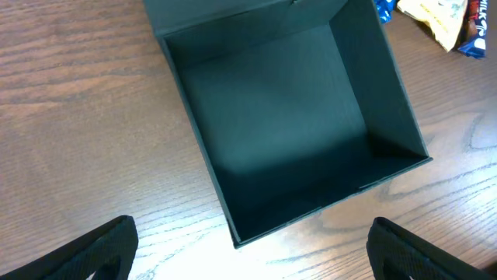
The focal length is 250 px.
Q: How far do I need to slide sideways to line up with the glossy blue packet at (474,47)? Reply in plain English.
A: It's 280 mm right.
Q: How far forward until the jaws are level with the glossy blue packet at (474,47)? Reply in plain English.
A: 261 mm more.
Q: vertical offset, wrist-cam image, gripper line to the glossy blue packet at (474,47)
Reply in plain English.
A: Just 39 mm up.
